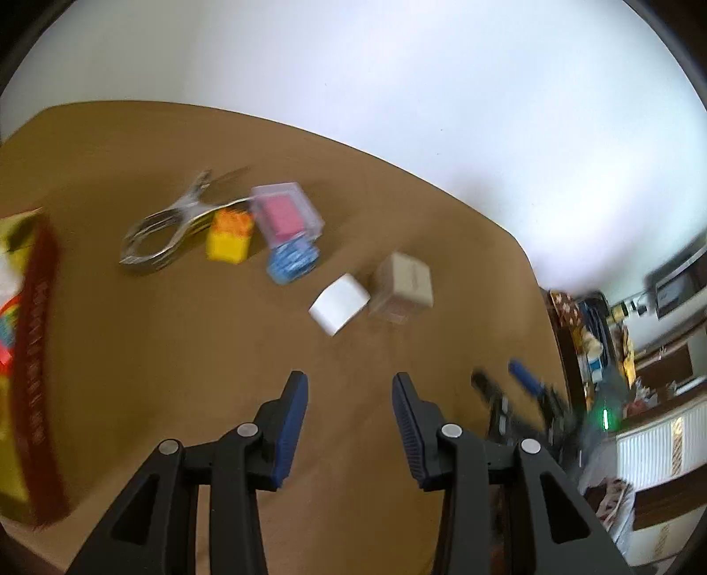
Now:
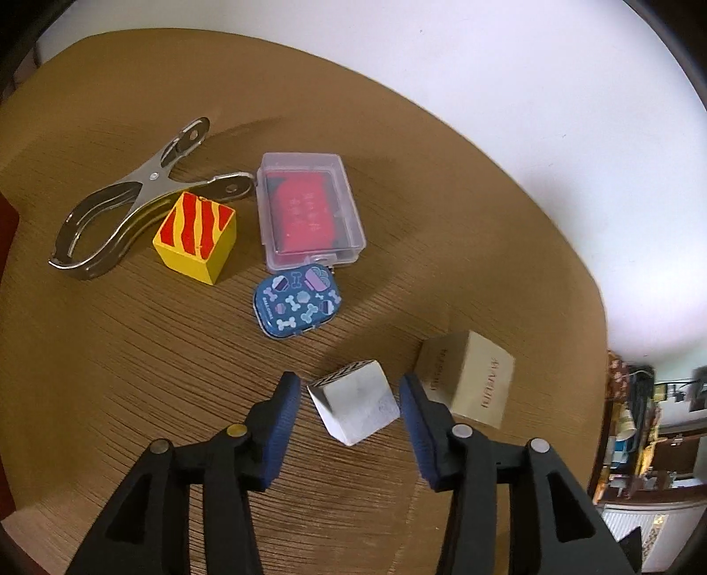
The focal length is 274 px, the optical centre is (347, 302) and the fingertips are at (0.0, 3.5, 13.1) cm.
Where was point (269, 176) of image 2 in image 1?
[259, 199]
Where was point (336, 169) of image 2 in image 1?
[294, 191]
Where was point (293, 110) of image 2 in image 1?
[256, 159]
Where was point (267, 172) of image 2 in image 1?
[257, 198]
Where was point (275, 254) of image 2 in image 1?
[276, 237]
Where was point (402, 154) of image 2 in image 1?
[331, 175]
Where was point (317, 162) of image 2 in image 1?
[283, 189]
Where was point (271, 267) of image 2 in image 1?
[273, 246]
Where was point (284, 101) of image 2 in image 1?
[249, 154]
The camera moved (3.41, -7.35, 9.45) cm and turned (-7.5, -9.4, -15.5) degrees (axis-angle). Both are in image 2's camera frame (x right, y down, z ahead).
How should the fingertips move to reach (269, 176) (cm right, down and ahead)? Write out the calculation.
Same point in image 1: (259, 199)
Lens distortion: noticeable, but triangulation still works here
Without the rotation = (259, 199) rotated by (7.5, 9.4, 15.5) degrees = (338, 145)
Shift in x = 338 − 269 = 69 px
Pixels from centre = 338 − 347 = -9 px
Depth = (focal length × move right − pixels from centre × move ahead) ÷ shift = (274 × 3.41 − (-9) × 9.45) ÷ 69 = (934.34 − (-85.05)) ÷ 69 = 1019.39 ÷ 69 = 14.8 cm
Right of the camera ≈ -4.7 cm
Down from the camera ≈ -7.6 cm
From the fingertips = (right, down, depth) − fingertips = (-4.7, -7.6, 14.8) − (0.0, 3.5, 13.1) = (-4.7, -11.1, 1.7) cm
Would closing now pinch that exact spot? no
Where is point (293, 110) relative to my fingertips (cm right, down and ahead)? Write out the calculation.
Same point in image 1: (256, 159)
Lens distortion: noticeable, but triangulation still works here
Without the rotation = (256, 159) rotated by (7.5, 9.4, 15.5) degrees = (346, 101)
Shift in x = 346 − 293 = 53 px
Pixels from centre = 346 − 347 = -1 px
Depth = (focal length × move right − pixels from centre × move ahead) ÷ shift = (274 × 3.41 − (-1) × 9.45) ÷ 53 = (934.34 − (-9.45)) ÷ 53 = 943.79 ÷ 53 = 17.8 cm
Right of the camera ≈ -4.4 cm
Down from the camera ≈ -15.5 cm
From the fingertips = (right, down, depth) − fingertips = (-4.4, -15.5, 17.8) − (0.0, 3.5, 13.1) = (-4.4, -19.0, 4.7) cm
Would closing now pinch that exact spot? no
